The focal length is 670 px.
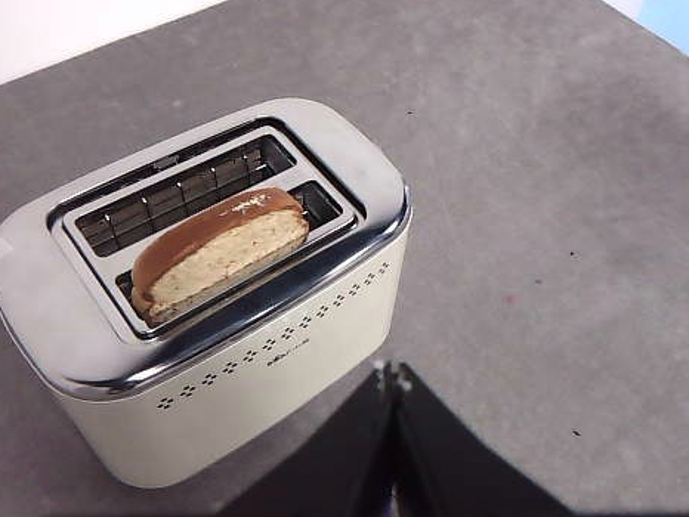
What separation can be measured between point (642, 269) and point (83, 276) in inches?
20.15

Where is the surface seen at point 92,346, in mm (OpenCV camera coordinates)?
(-138, 48, 382)

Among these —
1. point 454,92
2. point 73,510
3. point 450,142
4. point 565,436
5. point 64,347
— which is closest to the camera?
point 64,347

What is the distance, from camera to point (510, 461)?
1.748 feet

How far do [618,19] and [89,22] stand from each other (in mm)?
686

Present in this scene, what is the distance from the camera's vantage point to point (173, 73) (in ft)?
2.573

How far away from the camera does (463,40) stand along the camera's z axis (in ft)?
2.852

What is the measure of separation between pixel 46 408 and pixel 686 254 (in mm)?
608

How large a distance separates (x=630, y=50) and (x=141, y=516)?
79.5cm

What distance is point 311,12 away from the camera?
86.9 cm

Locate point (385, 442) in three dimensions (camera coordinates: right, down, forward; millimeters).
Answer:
(7, 30, 109)

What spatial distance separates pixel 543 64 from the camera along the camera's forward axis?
849mm

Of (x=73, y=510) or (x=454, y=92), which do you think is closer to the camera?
(x=73, y=510)

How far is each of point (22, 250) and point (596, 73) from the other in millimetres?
707

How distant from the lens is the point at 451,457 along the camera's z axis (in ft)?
0.299

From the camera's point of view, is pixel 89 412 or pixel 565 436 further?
pixel 565 436

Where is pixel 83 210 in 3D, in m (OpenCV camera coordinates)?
(-0.163, -0.030, 0.436)

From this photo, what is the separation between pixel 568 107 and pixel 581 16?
205 mm

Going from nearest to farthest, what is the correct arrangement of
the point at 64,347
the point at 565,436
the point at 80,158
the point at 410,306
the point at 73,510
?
the point at 64,347 → the point at 73,510 → the point at 565,436 → the point at 410,306 → the point at 80,158

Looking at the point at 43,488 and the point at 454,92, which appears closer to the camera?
the point at 43,488

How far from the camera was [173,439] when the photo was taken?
1.448 ft

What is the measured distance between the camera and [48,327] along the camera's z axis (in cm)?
39.0

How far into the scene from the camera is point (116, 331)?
0.386 meters
